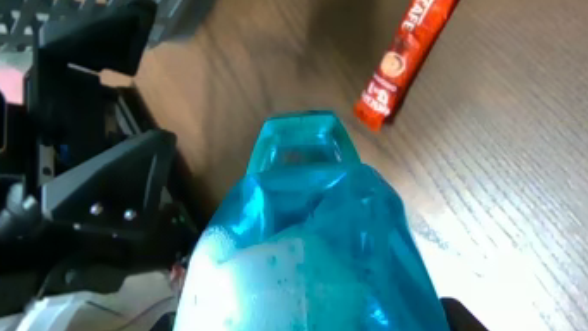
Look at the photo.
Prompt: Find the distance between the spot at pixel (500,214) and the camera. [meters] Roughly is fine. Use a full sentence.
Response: Measured from the camera, the spot at pixel (500,214) is 0.35 m away.

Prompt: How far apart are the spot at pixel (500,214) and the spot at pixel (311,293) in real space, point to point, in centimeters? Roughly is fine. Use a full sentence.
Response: The estimated distance from the spot at pixel (311,293) to the spot at pixel (500,214) is 31 cm.

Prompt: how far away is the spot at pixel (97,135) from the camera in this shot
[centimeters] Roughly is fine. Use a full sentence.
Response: The distance from the camera to the spot at pixel (97,135) is 36 cm.

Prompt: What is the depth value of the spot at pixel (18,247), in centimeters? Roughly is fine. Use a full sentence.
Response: From where the picture was taken, the spot at pixel (18,247) is about 40 cm away.

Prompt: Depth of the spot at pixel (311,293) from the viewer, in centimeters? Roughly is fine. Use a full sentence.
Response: From the lens, the spot at pixel (311,293) is about 7 cm away.

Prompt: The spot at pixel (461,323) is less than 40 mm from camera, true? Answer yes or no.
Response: No.

